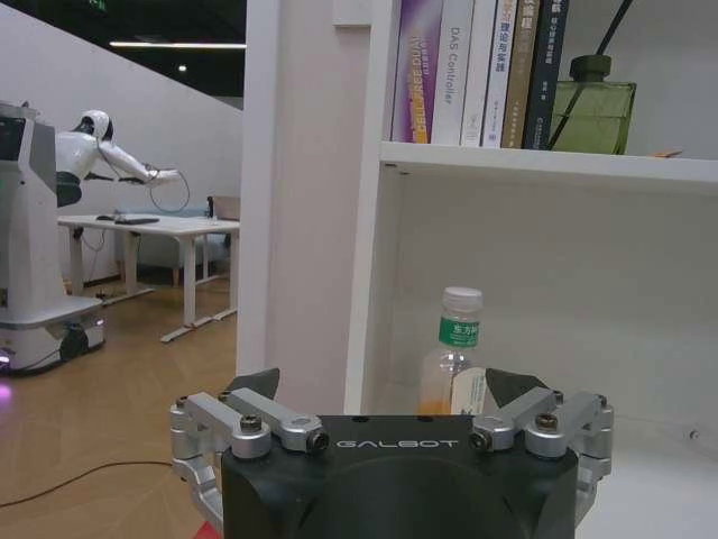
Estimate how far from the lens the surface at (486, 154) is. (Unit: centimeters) 40.4 centimeters
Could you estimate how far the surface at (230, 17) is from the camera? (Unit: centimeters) 589.7 centimeters
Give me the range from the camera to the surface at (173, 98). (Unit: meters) 4.829 meters
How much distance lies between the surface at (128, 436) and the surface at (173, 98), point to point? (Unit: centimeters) 414.4 centimeters
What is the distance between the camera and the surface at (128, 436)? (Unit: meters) 1.797 meters
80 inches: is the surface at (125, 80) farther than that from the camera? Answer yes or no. Yes
